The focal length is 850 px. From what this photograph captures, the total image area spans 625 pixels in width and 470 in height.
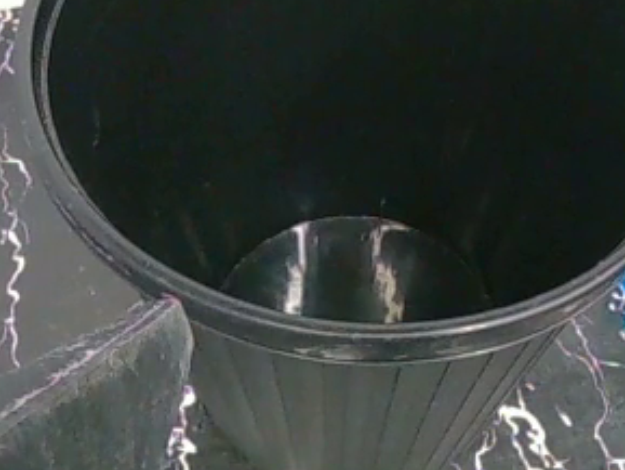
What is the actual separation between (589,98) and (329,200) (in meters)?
0.223

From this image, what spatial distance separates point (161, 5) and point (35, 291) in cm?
24.7

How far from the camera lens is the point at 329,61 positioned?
44.6 cm

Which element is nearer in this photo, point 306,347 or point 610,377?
point 306,347

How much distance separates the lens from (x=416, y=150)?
502 mm

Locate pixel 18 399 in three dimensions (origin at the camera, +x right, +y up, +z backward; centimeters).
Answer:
(-3.3, -1.9, -10.3)

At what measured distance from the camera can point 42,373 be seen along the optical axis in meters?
0.113

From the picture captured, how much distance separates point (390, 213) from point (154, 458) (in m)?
0.429

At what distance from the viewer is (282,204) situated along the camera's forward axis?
0.540m

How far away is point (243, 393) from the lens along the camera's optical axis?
334mm

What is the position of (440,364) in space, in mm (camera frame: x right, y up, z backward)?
(40, -40, -260)

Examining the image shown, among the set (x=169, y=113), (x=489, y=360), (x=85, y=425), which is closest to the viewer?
(x=85, y=425)

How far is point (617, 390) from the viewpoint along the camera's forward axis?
1.646 ft

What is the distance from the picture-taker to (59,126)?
29.3 centimetres

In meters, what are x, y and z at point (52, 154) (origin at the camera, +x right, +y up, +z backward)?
(-0.075, 0.024, -0.259)

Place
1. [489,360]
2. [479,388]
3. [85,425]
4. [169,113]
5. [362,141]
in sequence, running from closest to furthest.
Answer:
[85,425], [489,360], [479,388], [169,113], [362,141]

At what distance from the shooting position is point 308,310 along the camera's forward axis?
0.534 meters

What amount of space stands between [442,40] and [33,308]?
0.971ft

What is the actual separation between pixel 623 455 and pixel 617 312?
9.4 centimetres

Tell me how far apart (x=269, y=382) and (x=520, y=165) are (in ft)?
0.694

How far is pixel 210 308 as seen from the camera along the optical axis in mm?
235

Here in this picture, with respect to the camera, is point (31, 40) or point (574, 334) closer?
point (31, 40)

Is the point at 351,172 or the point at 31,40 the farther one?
the point at 351,172
